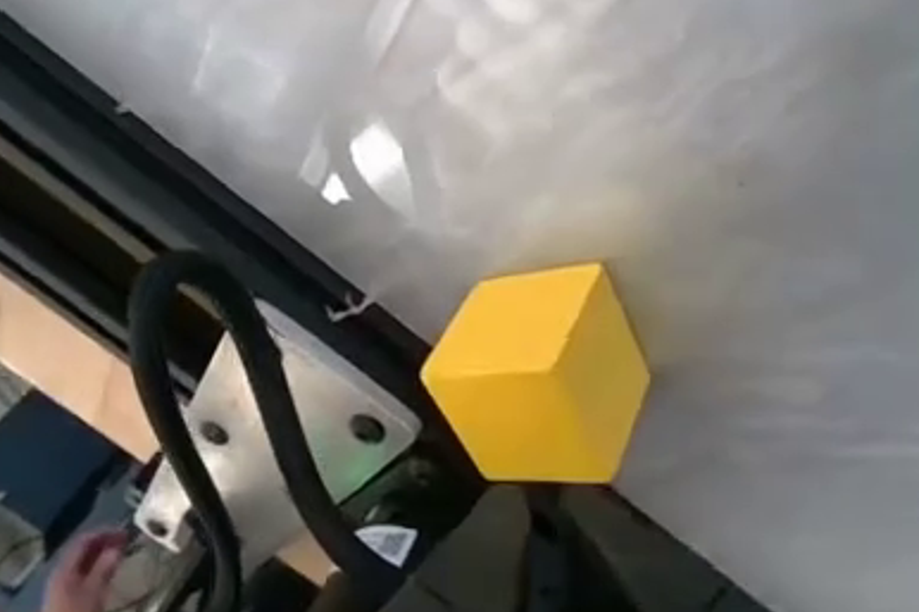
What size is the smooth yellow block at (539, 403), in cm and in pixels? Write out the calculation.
Physical span: about 4.2 cm
Opposite edges: (519, 275), (552, 482)
Span in pixels = sqrt((552 - 519)^2 + (482 - 275)^2) = 210 px
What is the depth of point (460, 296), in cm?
17.2
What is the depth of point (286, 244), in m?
0.18
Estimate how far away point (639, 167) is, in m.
0.13
